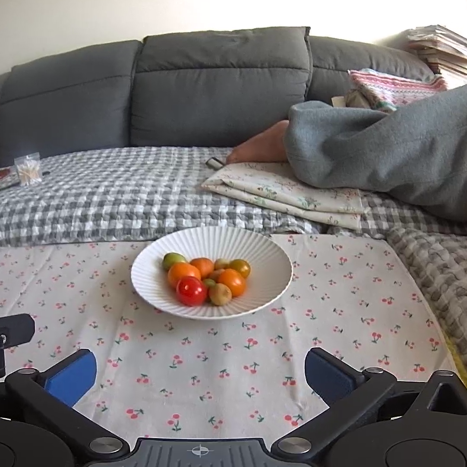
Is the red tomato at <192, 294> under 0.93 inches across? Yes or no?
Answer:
no
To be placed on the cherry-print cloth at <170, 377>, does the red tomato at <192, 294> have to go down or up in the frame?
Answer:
down
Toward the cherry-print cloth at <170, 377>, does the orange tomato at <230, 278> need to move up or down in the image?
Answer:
down
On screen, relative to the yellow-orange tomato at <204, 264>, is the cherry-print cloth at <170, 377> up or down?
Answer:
down
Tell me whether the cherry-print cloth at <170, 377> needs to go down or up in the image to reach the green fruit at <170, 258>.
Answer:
up
